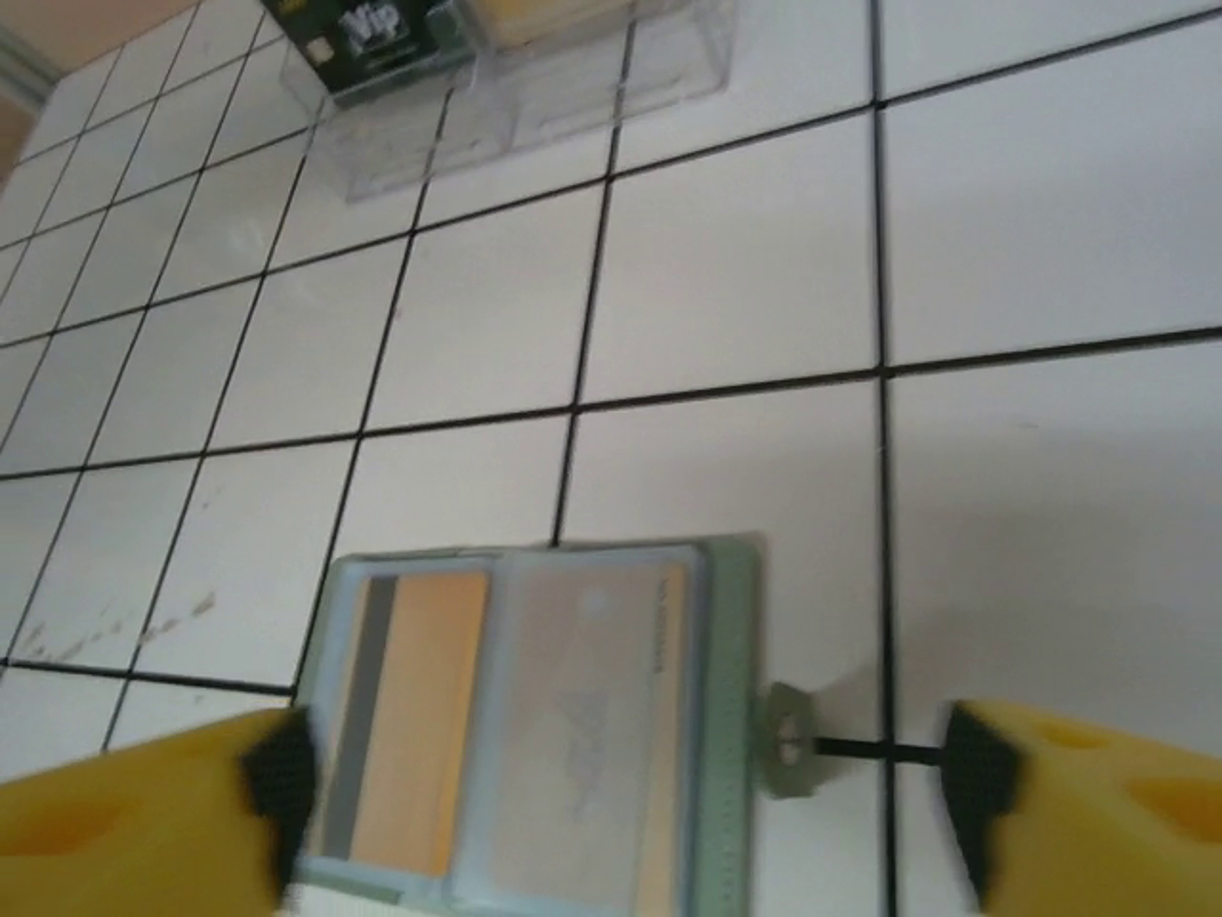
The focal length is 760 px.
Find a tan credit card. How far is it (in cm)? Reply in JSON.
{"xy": [411, 726], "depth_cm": 22.7}
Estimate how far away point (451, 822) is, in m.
0.210
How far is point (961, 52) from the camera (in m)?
0.239
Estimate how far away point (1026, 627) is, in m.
0.171
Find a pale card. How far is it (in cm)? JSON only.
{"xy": [583, 734], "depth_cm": 20.2}
